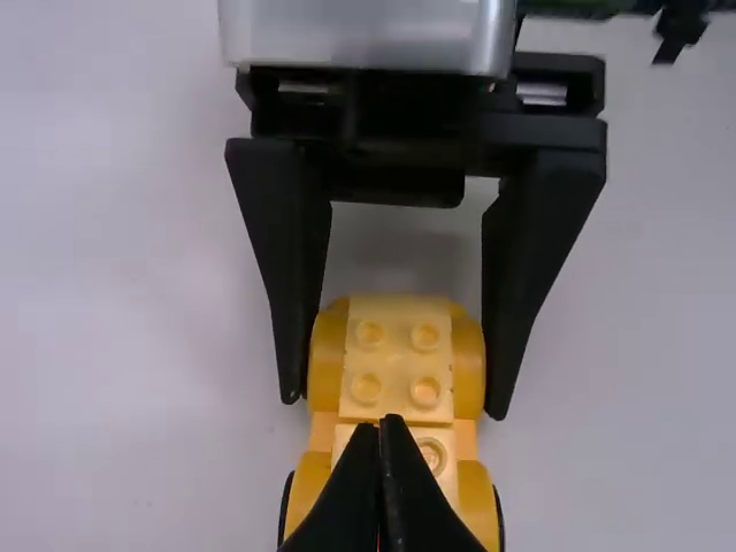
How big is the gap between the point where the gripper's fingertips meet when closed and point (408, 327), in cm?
4.5

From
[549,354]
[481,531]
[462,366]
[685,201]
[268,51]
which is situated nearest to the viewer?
[268,51]

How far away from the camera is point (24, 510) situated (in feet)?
0.465

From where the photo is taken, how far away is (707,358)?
0.567 ft

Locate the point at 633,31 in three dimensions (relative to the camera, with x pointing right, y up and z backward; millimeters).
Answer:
(163, 159, -284)

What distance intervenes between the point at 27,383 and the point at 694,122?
0.334 meters

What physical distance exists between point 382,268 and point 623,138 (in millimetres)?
152

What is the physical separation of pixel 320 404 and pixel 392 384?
26 millimetres

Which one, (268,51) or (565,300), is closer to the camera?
(268,51)

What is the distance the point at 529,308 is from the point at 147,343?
0.139 m

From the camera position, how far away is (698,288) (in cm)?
18.9

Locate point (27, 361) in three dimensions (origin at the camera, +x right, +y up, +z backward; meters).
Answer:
(-0.131, -0.030, -0.166)

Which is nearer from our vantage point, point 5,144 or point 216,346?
point 216,346

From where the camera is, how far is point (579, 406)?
16.2 cm

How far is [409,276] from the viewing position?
188 millimetres

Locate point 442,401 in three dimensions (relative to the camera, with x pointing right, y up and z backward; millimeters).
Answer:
(17, -33, -122)

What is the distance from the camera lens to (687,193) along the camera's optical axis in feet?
0.708

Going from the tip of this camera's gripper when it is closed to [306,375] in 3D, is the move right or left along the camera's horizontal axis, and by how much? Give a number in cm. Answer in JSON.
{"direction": "left", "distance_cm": 2.3}

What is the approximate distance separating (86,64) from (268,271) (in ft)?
0.743

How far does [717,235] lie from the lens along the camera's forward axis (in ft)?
0.667

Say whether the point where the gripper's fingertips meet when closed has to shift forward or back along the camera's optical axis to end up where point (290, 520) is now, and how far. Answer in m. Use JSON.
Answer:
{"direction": "forward", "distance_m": 0.018}

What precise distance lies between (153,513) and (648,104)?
0.302 metres

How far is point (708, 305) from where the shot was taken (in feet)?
0.605

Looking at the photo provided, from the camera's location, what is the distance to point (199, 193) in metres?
0.209

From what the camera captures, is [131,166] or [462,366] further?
[131,166]

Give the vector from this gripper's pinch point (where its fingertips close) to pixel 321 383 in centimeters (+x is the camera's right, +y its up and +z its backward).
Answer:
(-1.7, 0.4, -4.0)

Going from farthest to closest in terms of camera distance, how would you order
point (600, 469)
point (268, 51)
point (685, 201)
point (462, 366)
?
1. point (685, 201)
2. point (600, 469)
3. point (462, 366)
4. point (268, 51)
